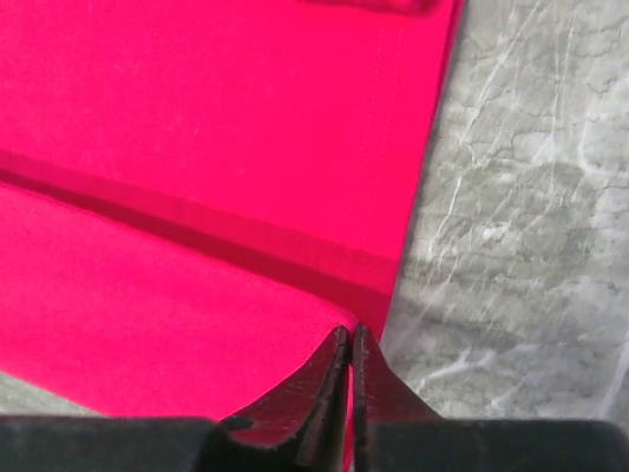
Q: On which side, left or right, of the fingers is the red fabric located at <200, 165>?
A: Looks like left.
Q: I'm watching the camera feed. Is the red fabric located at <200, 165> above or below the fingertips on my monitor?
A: The red fabric located at <200, 165> appears above the fingertips in the frame.
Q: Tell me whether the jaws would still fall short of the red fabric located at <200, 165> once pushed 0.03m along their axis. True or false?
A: True.
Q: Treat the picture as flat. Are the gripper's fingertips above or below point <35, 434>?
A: In the picture, the gripper's fingertips are above point <35, 434>.
